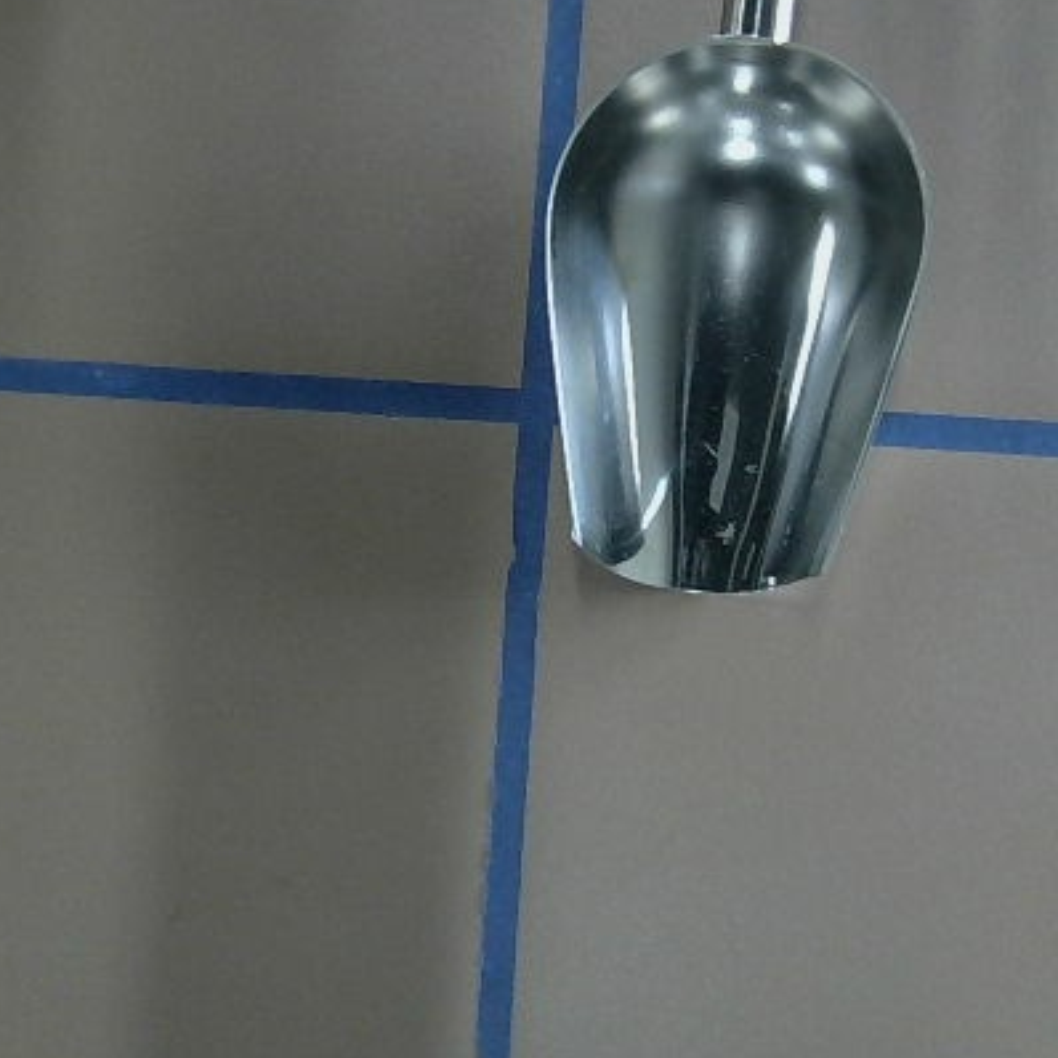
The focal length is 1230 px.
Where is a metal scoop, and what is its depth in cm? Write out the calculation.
Location: (732, 346)
Edge pixels: (551, 190), (923, 190)
Size in pixels = 923 − 551 = 372 px
Real size ≈ 9.3 cm
Depth = focal length × real size ÷ size in pixels = 1230 × 9.3 ÷ 372 = 30.8 cm
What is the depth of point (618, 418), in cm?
32.5
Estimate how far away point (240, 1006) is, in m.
0.35
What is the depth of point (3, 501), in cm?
35.2
